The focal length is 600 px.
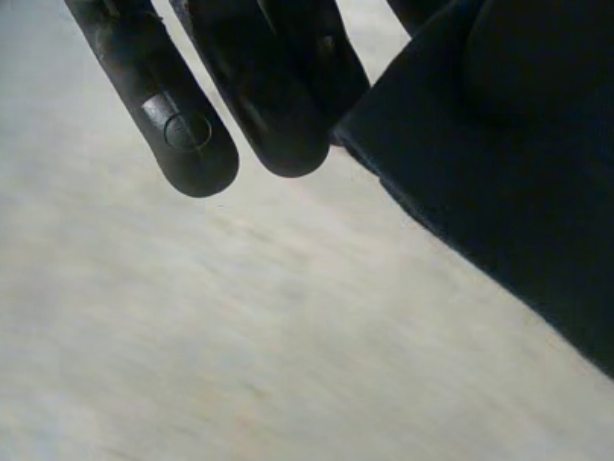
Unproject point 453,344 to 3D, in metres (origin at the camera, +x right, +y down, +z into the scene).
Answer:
(0.133, 0.103, 0.541)

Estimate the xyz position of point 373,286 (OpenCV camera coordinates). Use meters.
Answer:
(0.067, 0.055, 0.599)

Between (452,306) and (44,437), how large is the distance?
49.7cm

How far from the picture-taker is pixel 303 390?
59.6cm

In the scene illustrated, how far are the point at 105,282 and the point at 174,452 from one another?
24.5 centimetres

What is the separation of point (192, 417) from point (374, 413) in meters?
0.204

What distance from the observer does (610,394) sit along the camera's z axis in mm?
467

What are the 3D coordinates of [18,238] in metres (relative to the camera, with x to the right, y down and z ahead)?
(-0.414, 0.009, 0.894)

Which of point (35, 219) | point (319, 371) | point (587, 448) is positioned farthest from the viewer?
point (35, 219)

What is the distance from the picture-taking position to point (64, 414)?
2.381 ft

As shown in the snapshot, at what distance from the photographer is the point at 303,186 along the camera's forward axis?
2.247 feet

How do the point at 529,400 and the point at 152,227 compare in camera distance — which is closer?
the point at 529,400

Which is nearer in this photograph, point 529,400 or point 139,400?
point 529,400

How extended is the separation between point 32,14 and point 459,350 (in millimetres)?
1023

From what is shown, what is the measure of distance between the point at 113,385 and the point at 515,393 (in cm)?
44.8

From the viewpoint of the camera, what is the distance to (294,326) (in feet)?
2.056

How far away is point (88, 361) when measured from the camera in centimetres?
74.0

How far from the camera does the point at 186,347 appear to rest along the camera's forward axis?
68.1 cm

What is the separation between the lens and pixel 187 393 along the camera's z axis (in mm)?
659

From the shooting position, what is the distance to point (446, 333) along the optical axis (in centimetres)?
54.7

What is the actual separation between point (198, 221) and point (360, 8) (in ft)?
1.114

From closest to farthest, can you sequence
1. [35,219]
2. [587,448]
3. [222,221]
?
[587,448] → [222,221] → [35,219]

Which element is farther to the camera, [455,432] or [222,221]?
[222,221]
